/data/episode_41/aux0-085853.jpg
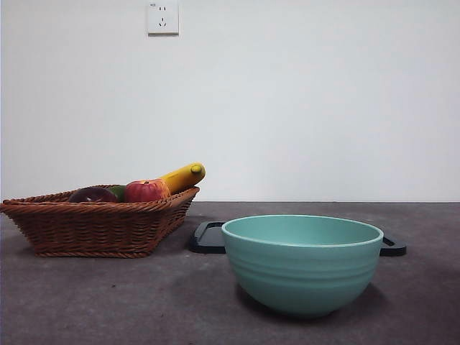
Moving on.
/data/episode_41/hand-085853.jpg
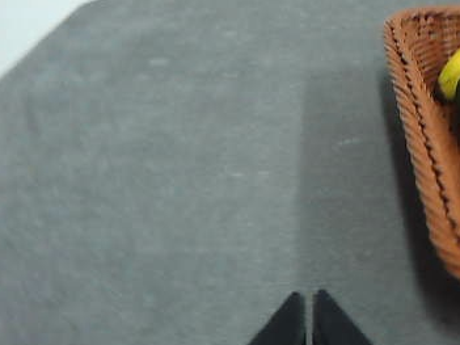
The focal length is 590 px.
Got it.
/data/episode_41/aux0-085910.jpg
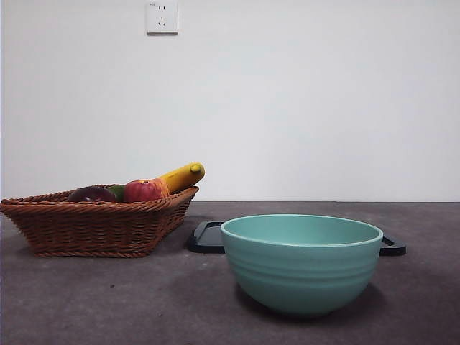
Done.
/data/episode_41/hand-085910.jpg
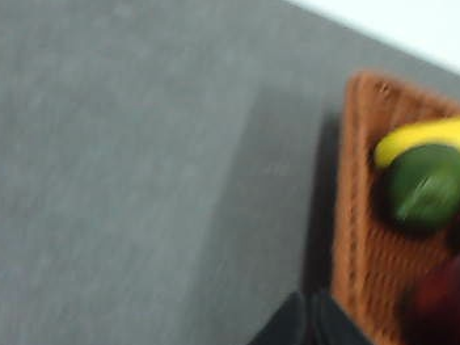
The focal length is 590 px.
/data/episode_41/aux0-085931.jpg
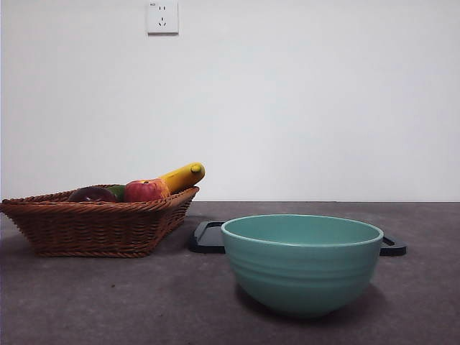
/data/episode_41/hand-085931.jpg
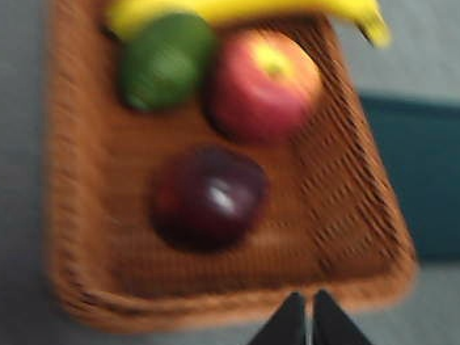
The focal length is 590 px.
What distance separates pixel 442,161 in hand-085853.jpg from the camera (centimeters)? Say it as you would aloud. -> Twenty-six centimetres.
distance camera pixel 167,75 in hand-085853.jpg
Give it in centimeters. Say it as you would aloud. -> Fifty-two centimetres.
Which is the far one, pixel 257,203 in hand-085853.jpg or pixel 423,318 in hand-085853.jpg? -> Pixel 257,203 in hand-085853.jpg.
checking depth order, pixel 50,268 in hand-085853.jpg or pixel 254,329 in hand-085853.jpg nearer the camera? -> Pixel 254,329 in hand-085853.jpg.
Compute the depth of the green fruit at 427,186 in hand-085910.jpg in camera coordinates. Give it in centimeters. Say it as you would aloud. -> Thirty-six centimetres.
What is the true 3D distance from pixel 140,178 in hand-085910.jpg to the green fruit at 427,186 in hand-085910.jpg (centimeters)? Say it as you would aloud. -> Eighteen centimetres.
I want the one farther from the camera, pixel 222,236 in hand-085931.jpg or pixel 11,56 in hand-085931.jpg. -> Pixel 11,56 in hand-085931.jpg.
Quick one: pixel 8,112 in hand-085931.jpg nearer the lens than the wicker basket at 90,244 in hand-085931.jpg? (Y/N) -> N.
